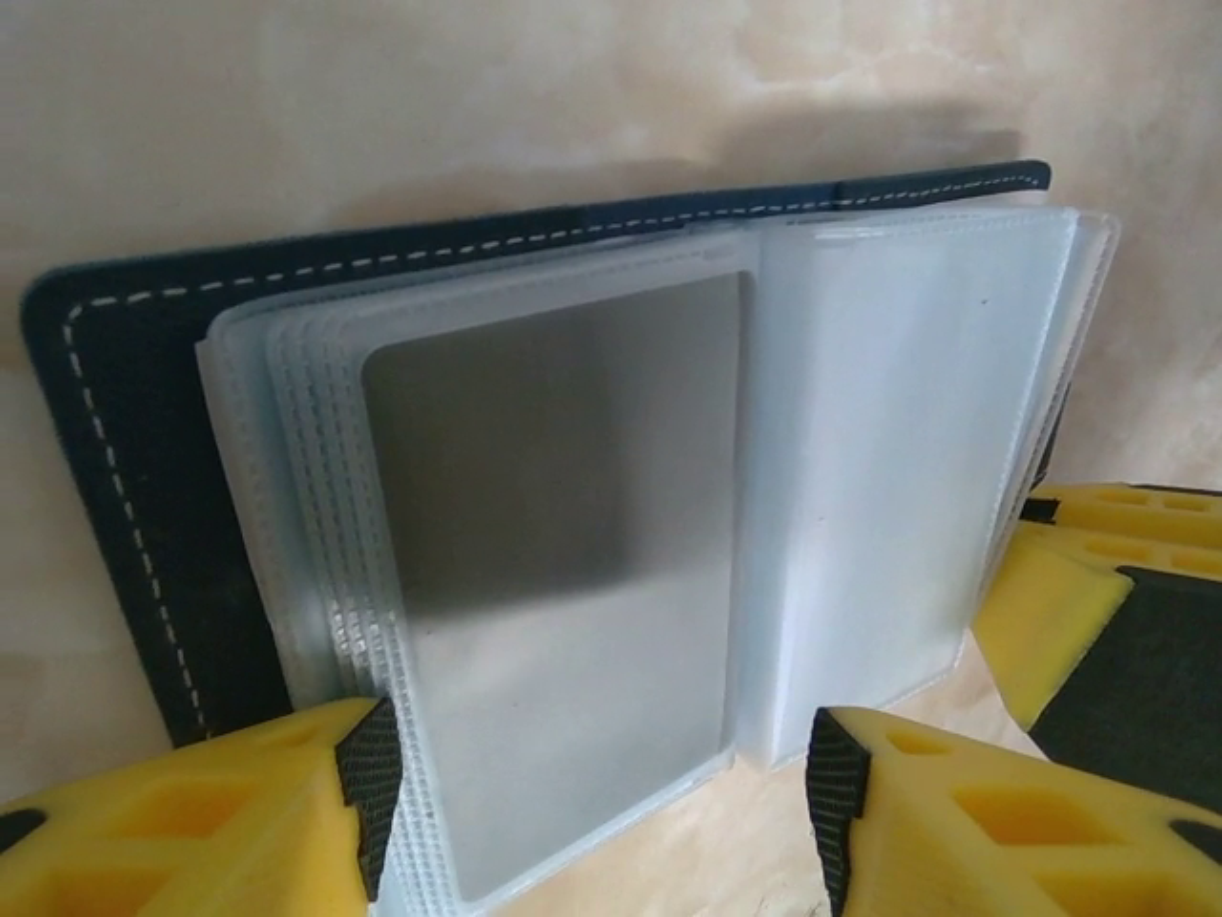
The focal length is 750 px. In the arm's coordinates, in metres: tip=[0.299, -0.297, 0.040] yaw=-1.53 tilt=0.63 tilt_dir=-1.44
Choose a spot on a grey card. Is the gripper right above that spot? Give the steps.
Grey card: pixel (556, 575)
Going straight down, the gripper lands at: (551, 686)
Gap right in the image ~ 0.002 m
Gap up in the image ~ 0.017 m
Image right, in the arm's axes = (cos(yaw), sin(yaw)) = (cos(-1.53), sin(-1.53)) = (0.041, -0.999)
Image up, in the arm's axes = (-sin(yaw), cos(yaw)) = (0.999, 0.041)
Move = gap right * image right + gap up * image up = 0.002 * (0.041, -0.999) + 0.017 * (0.999, 0.041) = (0.017, -0.001) m
New position = tip + move = (0.299, -0.297) + (0.017, -0.001) = (0.316, -0.298) m
Distance to move = sqrt(0.017**2 + (-0.001)**2) = 0.017 m
Lined up (within 0.02 m)? 0.017 < 0.02, so yes
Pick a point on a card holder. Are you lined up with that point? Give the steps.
Card holder: pixel (115, 480)
Going straight down, the gripper lands at: (551, 686)
Gap right in the image ~ -0.042 m
Gap up in the image ~ 0.038 m
Image right, in the arm's axes = (cos(yaw), sin(yaw)) = (cos(-1.53), sin(-1.53)) = (0.041, -0.999)
Image up, in the arm's axes = (-sin(yaw), cos(yaw)) = (0.999, 0.041)
Move = gap right * image right + gap up * image up = -0.042 * (0.041, -0.999) + 0.038 * (0.999, 0.041) = (0.036, 0.044) m
New position = tip + move = (0.299, -0.297) + (0.036, 0.044) = (0.335, -0.253) m
Distance to move = sqrt(0.036**2 + 0.044**2) = 0.057 m
Lined up (within 0.02 m)? 0.057 >= 0.02, so no
